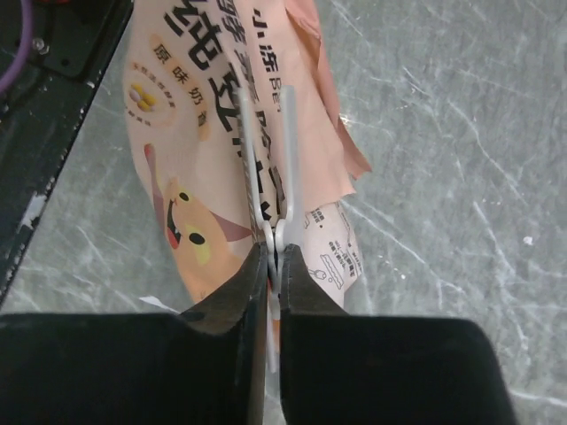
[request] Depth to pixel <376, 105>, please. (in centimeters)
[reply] 33.2
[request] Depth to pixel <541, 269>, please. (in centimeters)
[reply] 34.4
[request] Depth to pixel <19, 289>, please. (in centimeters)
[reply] 29.2
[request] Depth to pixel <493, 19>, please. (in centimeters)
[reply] 34.9
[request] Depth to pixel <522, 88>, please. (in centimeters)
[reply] 34.9
